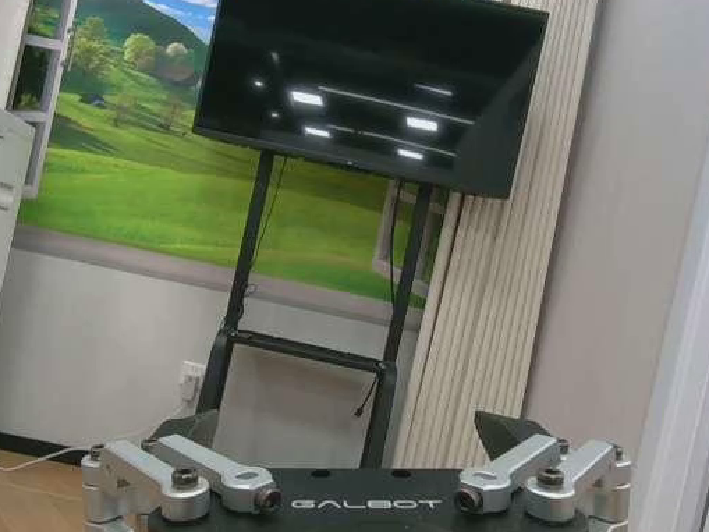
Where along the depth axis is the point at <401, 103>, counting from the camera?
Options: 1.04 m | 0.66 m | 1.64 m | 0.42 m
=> 1.64 m
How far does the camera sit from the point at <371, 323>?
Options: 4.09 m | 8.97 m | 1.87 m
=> 1.87 m
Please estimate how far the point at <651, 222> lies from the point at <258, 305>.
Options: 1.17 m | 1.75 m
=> 1.17 m
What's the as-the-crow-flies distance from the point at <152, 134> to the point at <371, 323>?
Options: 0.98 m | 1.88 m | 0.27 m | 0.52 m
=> 0.98 m
